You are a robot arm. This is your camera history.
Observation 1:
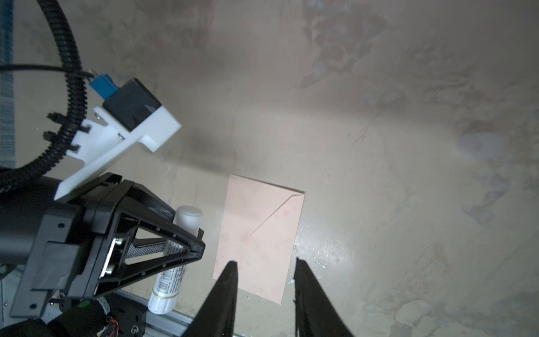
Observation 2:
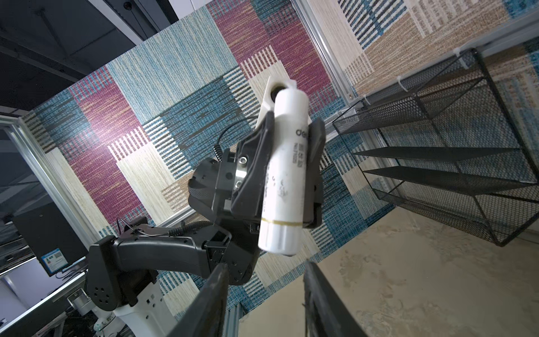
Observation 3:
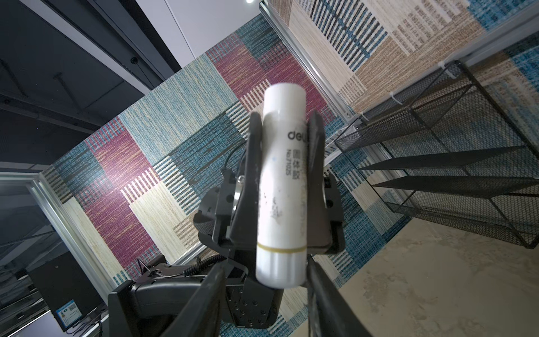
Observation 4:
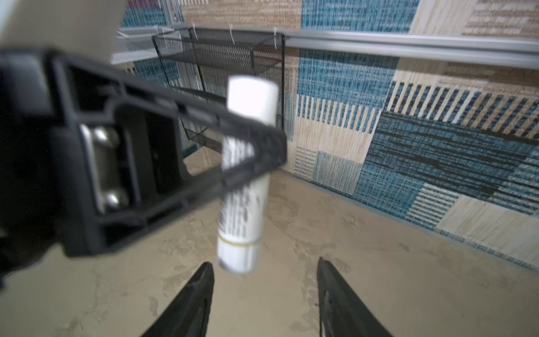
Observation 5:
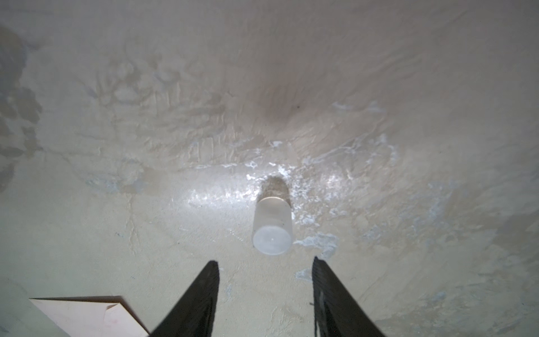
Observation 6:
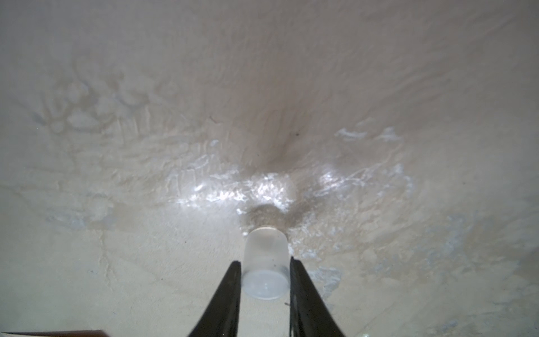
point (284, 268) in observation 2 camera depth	736mm.
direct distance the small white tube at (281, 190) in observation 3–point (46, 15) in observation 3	2001mm.
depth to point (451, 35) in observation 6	65mm.
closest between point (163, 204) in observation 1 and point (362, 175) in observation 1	Point (163, 204) in observation 1.
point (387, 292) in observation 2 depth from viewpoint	448mm.
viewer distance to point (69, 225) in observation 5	151mm.
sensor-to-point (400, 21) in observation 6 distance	63mm.
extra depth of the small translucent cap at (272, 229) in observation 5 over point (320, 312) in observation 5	28mm.
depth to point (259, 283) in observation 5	172mm.
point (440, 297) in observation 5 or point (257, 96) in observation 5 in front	Point (257, 96) in observation 5.
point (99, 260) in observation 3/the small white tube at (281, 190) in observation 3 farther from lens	Point (99, 260) in observation 3.
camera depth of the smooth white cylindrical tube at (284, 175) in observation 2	109mm.
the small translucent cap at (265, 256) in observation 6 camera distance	94mm.
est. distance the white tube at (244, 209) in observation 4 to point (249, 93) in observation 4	50mm.
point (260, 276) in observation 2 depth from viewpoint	729mm.
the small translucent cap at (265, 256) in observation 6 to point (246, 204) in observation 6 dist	26mm.
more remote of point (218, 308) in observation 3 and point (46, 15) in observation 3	Point (46, 15) in observation 3.
